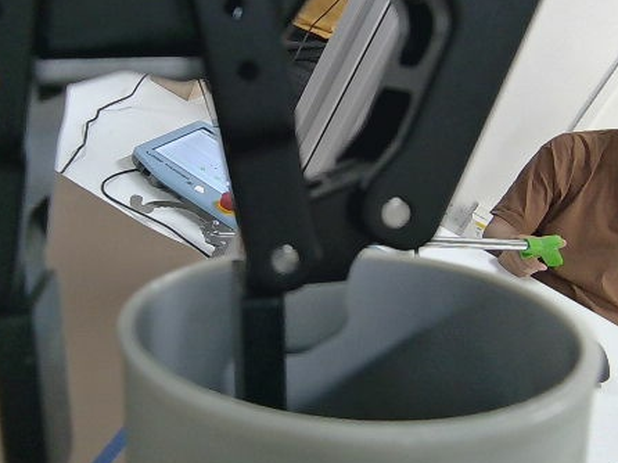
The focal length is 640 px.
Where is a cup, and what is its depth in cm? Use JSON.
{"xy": [444, 383], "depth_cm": 15.5}
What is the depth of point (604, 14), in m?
2.163
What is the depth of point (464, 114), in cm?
10.4
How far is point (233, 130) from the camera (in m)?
0.099
